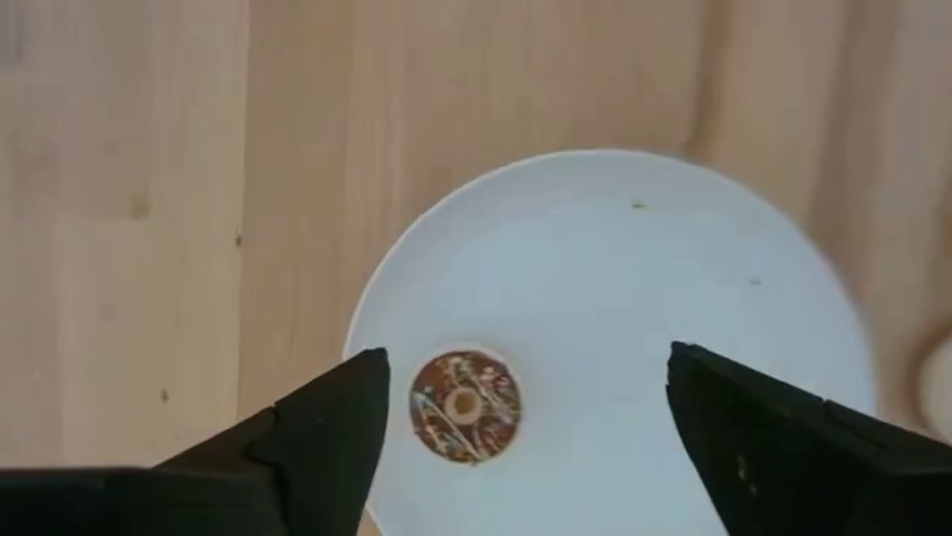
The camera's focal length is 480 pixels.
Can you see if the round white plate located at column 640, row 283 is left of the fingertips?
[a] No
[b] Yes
[a]
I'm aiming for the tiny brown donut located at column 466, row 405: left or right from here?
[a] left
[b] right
[a]
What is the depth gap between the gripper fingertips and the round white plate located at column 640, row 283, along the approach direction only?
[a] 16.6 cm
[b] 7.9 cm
[b]
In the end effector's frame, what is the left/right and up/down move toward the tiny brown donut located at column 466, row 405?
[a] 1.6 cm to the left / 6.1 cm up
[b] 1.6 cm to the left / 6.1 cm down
[b]
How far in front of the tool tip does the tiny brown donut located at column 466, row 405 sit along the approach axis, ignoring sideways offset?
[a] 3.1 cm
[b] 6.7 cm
[b]
